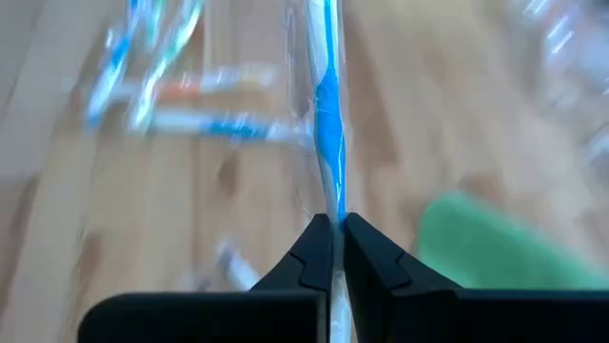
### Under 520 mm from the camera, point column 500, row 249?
Yes.

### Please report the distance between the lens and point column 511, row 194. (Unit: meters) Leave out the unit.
0.260

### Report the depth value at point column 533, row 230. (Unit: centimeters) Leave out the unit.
24.6

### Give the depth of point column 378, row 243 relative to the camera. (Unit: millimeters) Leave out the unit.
79

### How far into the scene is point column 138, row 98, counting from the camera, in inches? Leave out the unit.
11.0

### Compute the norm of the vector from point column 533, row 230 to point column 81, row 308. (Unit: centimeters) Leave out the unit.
34.0

